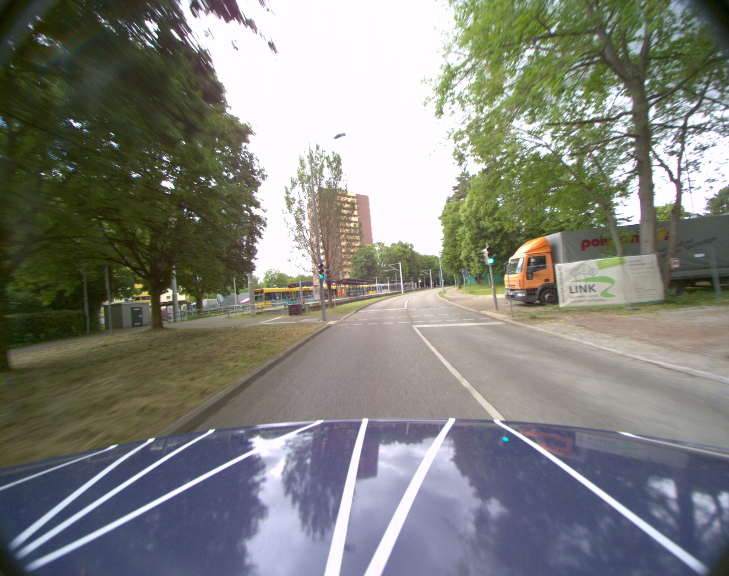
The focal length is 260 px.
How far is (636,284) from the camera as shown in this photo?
8.78 meters

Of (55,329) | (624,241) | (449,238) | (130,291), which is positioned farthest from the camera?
(449,238)

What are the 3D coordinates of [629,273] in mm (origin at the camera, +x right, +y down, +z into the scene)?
(9064, -605, 8815)

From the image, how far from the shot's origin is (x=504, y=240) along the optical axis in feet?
102

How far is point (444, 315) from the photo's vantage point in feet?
43.5

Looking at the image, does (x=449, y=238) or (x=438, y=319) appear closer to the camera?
(x=438, y=319)

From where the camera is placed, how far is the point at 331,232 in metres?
21.7

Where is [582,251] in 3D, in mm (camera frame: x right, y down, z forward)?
(9880, -1777, 11677)

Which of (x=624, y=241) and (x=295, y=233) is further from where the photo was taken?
(x=295, y=233)

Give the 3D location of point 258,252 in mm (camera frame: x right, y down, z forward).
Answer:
(-5517, -1955, 13101)

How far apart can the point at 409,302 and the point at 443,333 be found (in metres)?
16.4

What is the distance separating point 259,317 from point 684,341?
20464mm

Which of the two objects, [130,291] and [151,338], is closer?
[151,338]

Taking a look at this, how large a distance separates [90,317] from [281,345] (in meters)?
16.0

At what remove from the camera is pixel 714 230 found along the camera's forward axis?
11.0 metres

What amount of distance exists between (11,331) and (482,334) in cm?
1926

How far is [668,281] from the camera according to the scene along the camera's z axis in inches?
370

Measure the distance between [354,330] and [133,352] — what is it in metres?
6.99

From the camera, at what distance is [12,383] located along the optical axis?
495 cm

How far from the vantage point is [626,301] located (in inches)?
345

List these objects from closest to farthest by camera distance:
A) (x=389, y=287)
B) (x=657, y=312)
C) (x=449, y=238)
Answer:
(x=657, y=312) < (x=449, y=238) < (x=389, y=287)

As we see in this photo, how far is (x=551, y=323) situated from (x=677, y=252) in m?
7.94

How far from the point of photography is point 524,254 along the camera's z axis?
42.0 ft
